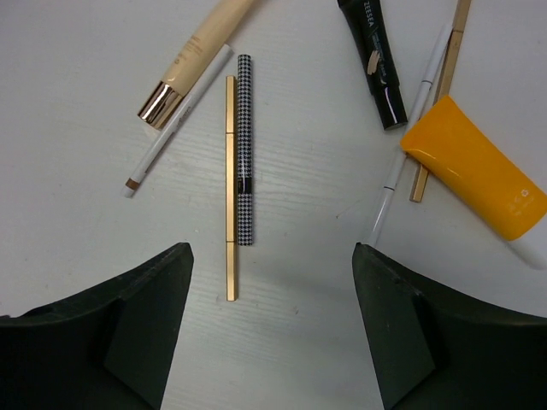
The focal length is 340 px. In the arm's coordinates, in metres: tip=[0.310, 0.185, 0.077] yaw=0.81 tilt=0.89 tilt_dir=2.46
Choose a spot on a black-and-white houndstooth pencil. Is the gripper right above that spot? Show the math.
Black-and-white houndstooth pencil: at (245, 217)
Where the gripper would land: (283, 238)
Gap right in the image ≈ -0.024 m
Gap up in the image ≈ 0.015 m
Image right, in the arm's axes = (cos(yaw), sin(yaw)) = (cos(0.81), sin(0.81)) = (0.689, 0.724)
Image up, in the arm's axes = (-sin(yaw), cos(yaw)) = (-0.724, 0.689)
Move = gap right * image right + gap up * image up = -0.024 * (0.689, 0.724) + 0.015 * (-0.724, 0.689) = (-0.027, -0.007) m
Goal = tip + move = (0.310, 0.185) + (-0.027, -0.007) = (0.283, 0.178) m
Distance to move = sqrt((-0.027)^2 + (-0.007)^2) = 0.028 m
Lined up (within 0.02 m)? 0.028 >= 0.02, so no
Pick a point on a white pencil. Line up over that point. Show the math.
White pencil: at (219, 61)
Where the gripper would land: (283, 238)
Gap right in the image ≈ -0.043 m
Gap up in the image ≈ 0.121 m
Image right, in the arm's axes = (cos(yaw), sin(yaw)) = (cos(0.81), sin(0.81)) = (0.689, 0.724)
Image up, in the arm's axes = (-sin(yaw), cos(yaw)) = (-0.724, 0.689)
Move = gap right * image right + gap up * image up = -0.043 * (0.689, 0.724) + 0.121 * (-0.724, 0.689) = (-0.117, 0.052) m
Goal = tip + move = (0.310, 0.185) + (-0.117, 0.052) = (0.193, 0.237) m
Distance to move = sqrt((-0.117)^2 + 0.052^2) = 0.128 m
Lined up to begin with (within 0.02 m)? 0.128 >= 0.02, so no
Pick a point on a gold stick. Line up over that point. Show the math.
Gold stick: at (420, 184)
Where the gripper would land: (283, 238)
Gap right in the image ≈ 0.088 m
Gap up in the image ≈ 0.035 m
Image right, in the arm's axes = (cos(yaw), sin(yaw)) = (cos(0.81), sin(0.81)) = (0.689, 0.724)
Image up, in the arm's axes = (-sin(yaw), cos(yaw)) = (-0.724, 0.689)
Move = gap right * image right + gap up * image up = 0.088 * (0.689, 0.724) + 0.035 * (-0.724, 0.689) = (0.035, 0.088) m
Goal = tip + move = (0.310, 0.185) + (0.035, 0.088) = (0.345, 0.273) m
Distance to move = sqrt(0.035^2 + 0.088^2) = 0.095 m
Lined up to begin with (within 0.02 m)? 0.095 >= 0.02, so no
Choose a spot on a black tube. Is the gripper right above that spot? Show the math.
Black tube: at (363, 13)
Where the gripper would land: (283, 238)
Gap right in the image ≈ 0.053 m
Gap up in the image ≈ 0.143 m
Image right, in the arm's axes = (cos(yaw), sin(yaw)) = (cos(0.81), sin(0.81)) = (0.689, 0.724)
Image up, in the arm's axes = (-sin(yaw), cos(yaw)) = (-0.724, 0.689)
Move = gap right * image right + gap up * image up = 0.053 * (0.689, 0.724) + 0.143 * (-0.724, 0.689) = (-0.067, 0.137) m
Goal = tip + move = (0.310, 0.185) + (-0.067, 0.137) = (0.243, 0.322) m
Distance to move = sqrt((-0.067)^2 + 0.137^2) = 0.153 m
Lined up (within 0.02 m)? 0.153 >= 0.02, so no
